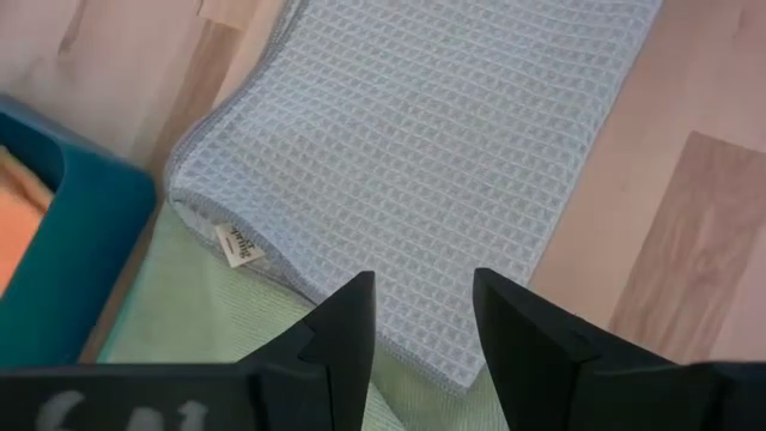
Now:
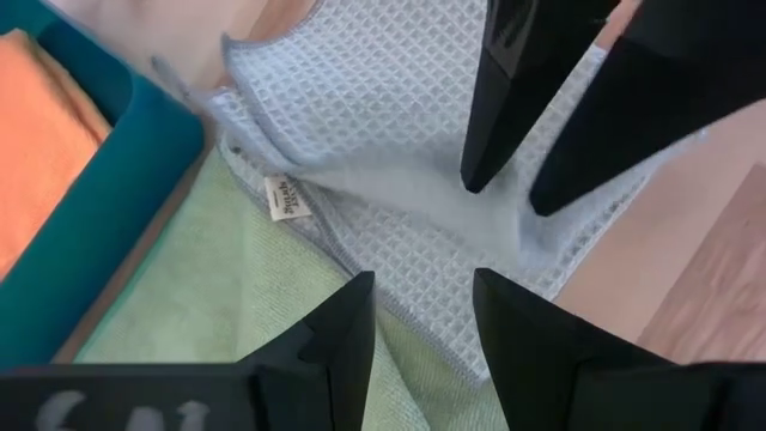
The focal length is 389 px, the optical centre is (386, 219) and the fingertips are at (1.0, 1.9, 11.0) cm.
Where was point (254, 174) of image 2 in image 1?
[205, 223]
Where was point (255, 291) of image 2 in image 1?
[228, 339]
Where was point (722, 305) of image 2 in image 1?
[683, 276]
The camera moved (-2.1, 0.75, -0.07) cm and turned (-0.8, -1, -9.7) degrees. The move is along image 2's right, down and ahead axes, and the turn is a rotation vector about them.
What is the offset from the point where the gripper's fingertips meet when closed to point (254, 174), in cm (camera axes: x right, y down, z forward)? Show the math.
Same point in image 1: (205, 223)
Lens distortion: small
With the camera's turn undone = (205, 223) rotated by (0.8, 1, 9.7) degrees = (215, 188)
Shift in x = 215 - 254 = -39 px
Pixels from centre = 215 - 386 = -171 px
Depth = (focal length * move right - pixels from centre * move ahead) / shift = (389 * (-2.1) - (-171) * (-0.07)) / (-39) = (-816.9 - 11.97) / (-39) = -828.87 / (-39) = 21.3 cm
Right of the camera = (x - centre x) * depth / focal length = (254 - 386) * 21.3 / 389 = -7.2 cm
Down from the camera = (y - centre y) * depth / focal length = (174 - 219) * 21.3 / 389 = -2.5 cm
Offset = (right, down, depth) - fingertips = (-7.2, -2.5, 21.3) - (1.0, 1.9, 11.0) = (-8.2, -4.4, 10.3) cm
Would the fingertips close on that exact spot? no
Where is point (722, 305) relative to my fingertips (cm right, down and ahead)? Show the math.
Same point in image 1: (683, 276)
Lens distortion: small
With the camera's turn undone = (683, 276) rotated by (0.8, 1, 9.7) degrees = (679, 321)
Shift in x = 679 - 722 = -43 px
Pixels from centre = 679 - 386 = 293 px
Depth = (focal length * move right - pixels from centre * move ahead) / shift = (389 * (-2.1) - 293 * (-0.07)) / (-43) = (-816.9 - (-20.51)) / (-43) = -796.39 / (-43) = 18.5 cm
Right of the camera ~ 16.2 cm
Down from the camera ~ 4.2 cm
Offset = (right, down, depth) - fingertips = (16.2, 4.2, 18.5) - (1.0, 1.9, 11.0) = (15.2, 2.3, 7.5) cm
Would the fingertips close on that exact spot? no
